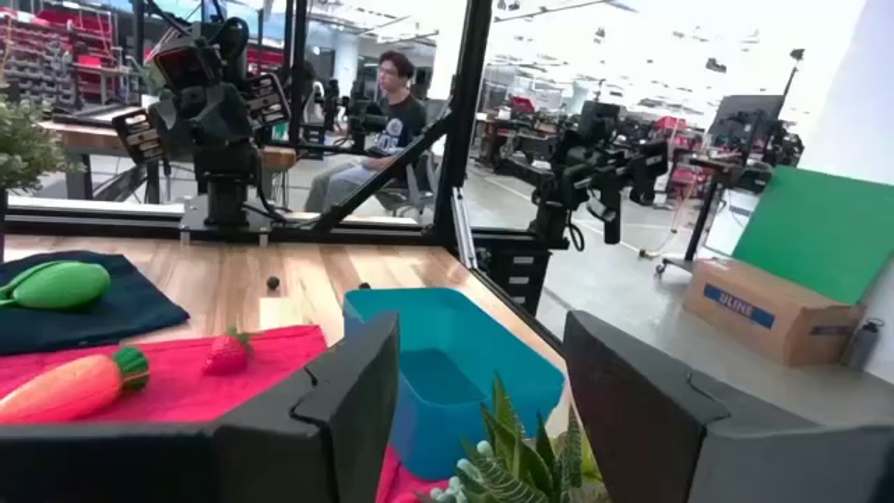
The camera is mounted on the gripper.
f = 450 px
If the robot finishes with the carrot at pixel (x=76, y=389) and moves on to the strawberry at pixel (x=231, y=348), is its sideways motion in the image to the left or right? right
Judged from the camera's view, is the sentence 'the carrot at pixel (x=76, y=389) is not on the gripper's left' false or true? false
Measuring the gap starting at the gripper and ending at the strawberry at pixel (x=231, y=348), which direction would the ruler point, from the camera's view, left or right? left
